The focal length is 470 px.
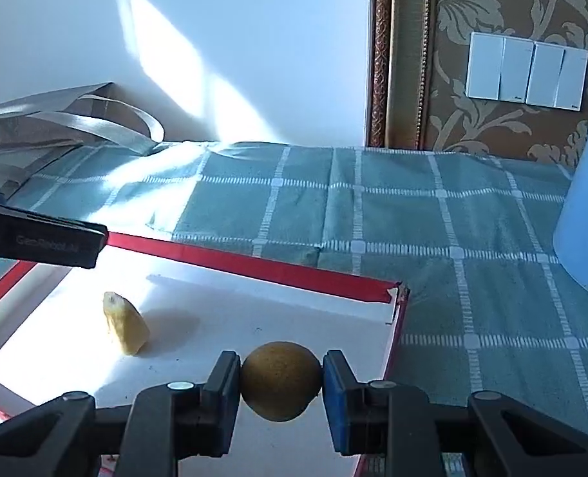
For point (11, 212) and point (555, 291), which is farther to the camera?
point (555, 291)

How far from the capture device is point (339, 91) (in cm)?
70.5

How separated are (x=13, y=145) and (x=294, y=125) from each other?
0.440 metres

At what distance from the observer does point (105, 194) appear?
513mm

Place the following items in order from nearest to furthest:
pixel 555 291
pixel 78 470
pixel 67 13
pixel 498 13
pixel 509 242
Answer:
pixel 78 470
pixel 555 291
pixel 509 242
pixel 498 13
pixel 67 13

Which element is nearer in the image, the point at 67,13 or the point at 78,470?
the point at 78,470

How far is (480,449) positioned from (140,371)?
28.6 cm

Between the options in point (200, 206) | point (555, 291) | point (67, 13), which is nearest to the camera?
point (555, 291)

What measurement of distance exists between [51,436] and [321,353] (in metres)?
0.272

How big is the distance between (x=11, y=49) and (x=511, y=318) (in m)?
0.864

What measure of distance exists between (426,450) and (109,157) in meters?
0.597

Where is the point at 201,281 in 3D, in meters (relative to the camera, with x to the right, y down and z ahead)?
(-0.076, 0.035, 0.388)

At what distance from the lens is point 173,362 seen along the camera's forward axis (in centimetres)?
32.6

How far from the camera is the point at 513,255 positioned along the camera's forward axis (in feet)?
1.365

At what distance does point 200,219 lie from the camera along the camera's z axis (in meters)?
0.468

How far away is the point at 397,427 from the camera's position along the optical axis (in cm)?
7.9

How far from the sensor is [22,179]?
0.534 m

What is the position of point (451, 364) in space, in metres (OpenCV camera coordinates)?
(0.113, 0.090, 0.324)

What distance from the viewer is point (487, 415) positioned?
0.264ft

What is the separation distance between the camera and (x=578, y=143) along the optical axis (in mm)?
611

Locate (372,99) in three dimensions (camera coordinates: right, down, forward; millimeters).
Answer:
(103, -181, 606)

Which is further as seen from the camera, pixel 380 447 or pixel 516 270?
pixel 516 270

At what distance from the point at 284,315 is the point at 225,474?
0.135 meters
